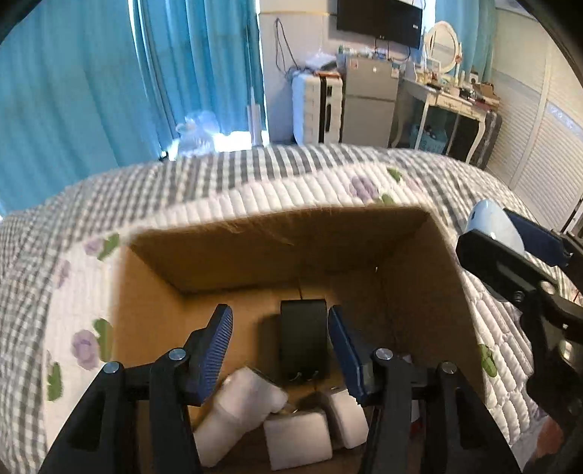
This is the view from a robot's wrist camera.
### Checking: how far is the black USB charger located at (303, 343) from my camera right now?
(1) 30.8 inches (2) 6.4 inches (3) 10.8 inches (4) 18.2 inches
2

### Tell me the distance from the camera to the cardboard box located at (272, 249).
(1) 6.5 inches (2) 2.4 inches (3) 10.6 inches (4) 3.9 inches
1

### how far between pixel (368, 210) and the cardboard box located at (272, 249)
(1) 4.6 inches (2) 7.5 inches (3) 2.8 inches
3

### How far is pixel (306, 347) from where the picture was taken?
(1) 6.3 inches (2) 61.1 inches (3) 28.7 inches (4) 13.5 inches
1

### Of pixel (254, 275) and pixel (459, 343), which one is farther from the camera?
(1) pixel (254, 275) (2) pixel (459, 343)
1

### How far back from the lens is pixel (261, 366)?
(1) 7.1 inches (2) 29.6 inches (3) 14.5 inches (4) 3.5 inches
1

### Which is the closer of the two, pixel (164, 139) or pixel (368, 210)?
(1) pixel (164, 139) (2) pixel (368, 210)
2

